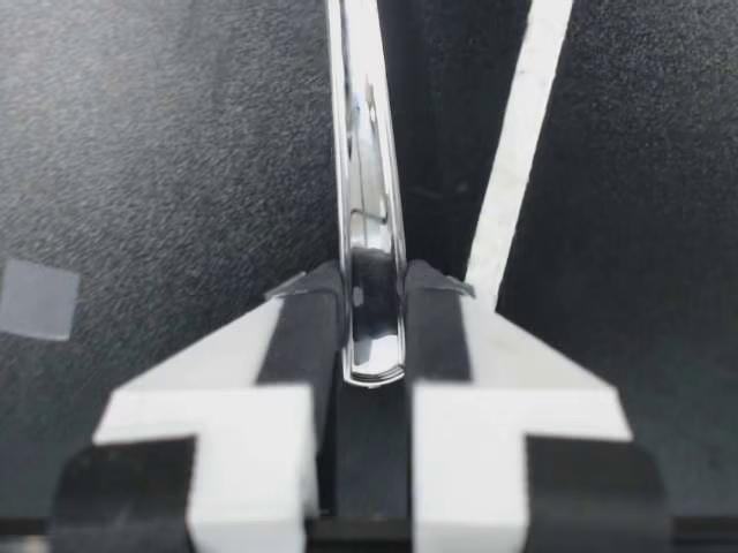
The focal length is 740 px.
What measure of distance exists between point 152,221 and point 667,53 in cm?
12.9

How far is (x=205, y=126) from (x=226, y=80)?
13 mm

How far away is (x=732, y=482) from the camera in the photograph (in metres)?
0.181

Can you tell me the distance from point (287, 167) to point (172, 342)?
5.2 cm

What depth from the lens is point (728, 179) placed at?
0.571 feet

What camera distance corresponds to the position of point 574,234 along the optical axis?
0.577 feet

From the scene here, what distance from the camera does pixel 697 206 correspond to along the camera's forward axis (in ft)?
0.573

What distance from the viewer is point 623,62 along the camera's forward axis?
17.1 centimetres

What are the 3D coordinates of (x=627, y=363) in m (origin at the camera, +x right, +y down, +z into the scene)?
(0.064, 0.019, 0.179)

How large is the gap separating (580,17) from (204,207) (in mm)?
100

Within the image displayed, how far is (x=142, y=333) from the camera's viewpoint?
0.602ft

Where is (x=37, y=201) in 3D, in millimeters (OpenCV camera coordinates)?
(-80, -21, 180)

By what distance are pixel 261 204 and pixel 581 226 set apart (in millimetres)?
77

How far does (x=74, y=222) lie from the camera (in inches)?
7.09

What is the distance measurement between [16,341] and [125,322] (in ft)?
0.092

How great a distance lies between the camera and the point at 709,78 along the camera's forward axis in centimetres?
17.2

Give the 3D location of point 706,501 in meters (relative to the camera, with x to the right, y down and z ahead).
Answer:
(0.085, 0.053, 0.182)

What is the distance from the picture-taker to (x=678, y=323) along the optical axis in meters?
0.178
